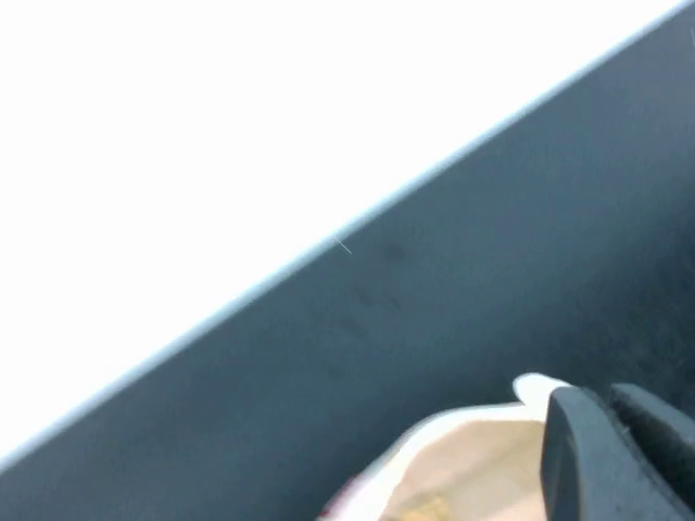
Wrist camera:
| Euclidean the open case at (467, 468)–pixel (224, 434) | 18.6 centimetres |
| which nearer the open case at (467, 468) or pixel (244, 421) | the open case at (467, 468) |
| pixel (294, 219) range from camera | 57.7 centimetres |
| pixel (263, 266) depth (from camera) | 56.0 centimetres |
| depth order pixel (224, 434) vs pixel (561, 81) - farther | pixel (561, 81) |
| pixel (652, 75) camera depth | 63.2 centimetres |
